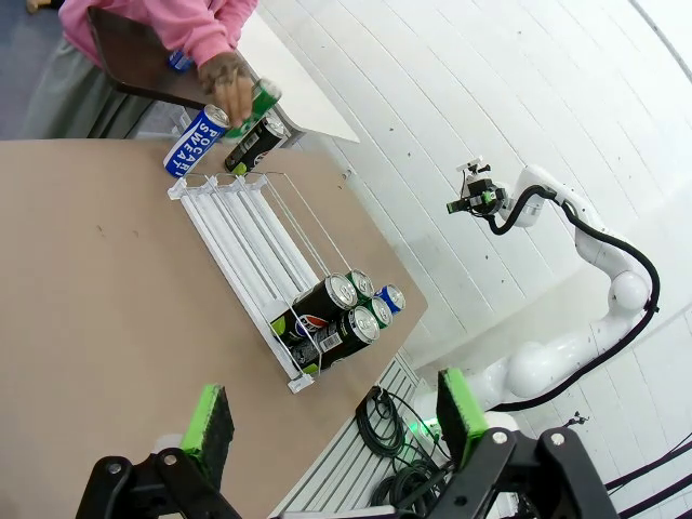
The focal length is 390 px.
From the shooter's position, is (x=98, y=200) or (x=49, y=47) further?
(x=49, y=47)

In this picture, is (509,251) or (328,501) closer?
(328,501)

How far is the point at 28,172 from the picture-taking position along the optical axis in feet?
1.256

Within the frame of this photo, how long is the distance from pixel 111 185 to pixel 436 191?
1797 millimetres

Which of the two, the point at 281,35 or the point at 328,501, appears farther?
the point at 281,35

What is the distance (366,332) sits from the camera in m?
0.529

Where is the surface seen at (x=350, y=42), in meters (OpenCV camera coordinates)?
(0.031, -1.310, 2.069)

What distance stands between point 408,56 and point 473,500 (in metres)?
2.272

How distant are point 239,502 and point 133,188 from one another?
46.1 cm

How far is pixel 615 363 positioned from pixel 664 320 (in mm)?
375

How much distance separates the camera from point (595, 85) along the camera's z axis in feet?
5.261

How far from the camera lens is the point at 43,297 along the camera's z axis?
0.340 meters

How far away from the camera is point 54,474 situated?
0.254 m

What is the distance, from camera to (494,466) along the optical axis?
0.088m

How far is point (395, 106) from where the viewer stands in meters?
2.061

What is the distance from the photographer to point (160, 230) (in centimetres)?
53.1

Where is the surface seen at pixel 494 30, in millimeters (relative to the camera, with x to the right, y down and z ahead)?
(806, -1262, 1752)

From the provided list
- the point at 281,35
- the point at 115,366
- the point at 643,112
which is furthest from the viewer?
the point at 281,35

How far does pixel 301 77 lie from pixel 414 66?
730mm

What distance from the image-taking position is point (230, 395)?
0.478 meters

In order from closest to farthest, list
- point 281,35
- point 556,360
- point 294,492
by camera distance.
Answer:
point 294,492 < point 556,360 < point 281,35

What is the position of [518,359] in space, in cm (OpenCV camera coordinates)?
(42.7, 23.6, 88.6)

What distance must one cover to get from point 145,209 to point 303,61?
6.724 feet
